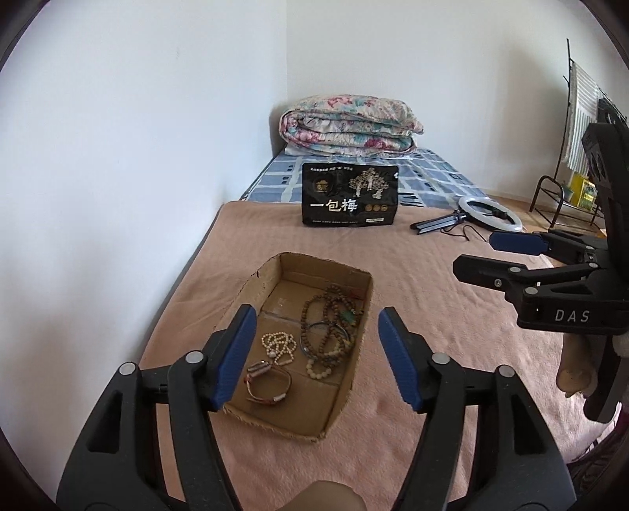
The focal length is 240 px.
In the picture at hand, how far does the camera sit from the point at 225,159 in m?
0.651

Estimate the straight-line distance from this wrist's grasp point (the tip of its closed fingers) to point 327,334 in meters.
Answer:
0.224

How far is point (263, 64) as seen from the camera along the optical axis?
0.837 metres

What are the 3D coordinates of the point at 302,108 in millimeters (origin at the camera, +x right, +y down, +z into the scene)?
(-60, -665, 1024)

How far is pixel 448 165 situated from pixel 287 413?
141.8cm

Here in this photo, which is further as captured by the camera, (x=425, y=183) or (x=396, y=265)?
(x=425, y=183)

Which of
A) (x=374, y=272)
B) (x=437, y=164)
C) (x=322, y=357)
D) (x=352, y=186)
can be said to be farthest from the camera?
(x=437, y=164)

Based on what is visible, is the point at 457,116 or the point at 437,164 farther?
the point at 457,116

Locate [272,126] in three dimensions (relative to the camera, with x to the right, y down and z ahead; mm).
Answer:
(-222, -631, 1136)

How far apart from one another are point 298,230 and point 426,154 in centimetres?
123.1

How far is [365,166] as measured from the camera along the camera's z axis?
0.529 metres

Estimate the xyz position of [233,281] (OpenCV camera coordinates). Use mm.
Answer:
(-153, 62, 433)

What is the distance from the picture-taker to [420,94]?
132.1cm

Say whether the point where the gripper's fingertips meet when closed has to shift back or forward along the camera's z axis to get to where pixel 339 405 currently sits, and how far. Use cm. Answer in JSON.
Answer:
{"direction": "forward", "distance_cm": 9.3}

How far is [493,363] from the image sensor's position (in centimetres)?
27.2

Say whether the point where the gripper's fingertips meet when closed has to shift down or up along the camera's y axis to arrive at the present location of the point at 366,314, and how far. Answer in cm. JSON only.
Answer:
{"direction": "down", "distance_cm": 5.2}

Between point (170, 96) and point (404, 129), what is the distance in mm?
1081

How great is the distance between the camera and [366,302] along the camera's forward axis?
14.07 inches

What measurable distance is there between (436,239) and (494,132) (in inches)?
65.72

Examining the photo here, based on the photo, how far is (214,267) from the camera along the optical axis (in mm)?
463

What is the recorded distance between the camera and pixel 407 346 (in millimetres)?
85

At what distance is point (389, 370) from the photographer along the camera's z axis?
0.293 m

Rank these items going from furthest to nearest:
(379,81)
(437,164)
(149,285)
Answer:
(379,81), (437,164), (149,285)

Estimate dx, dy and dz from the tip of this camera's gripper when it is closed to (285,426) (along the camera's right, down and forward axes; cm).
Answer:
(-3.5, 17.7, 9.8)

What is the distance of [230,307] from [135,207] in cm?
23.0

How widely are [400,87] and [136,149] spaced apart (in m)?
1.634
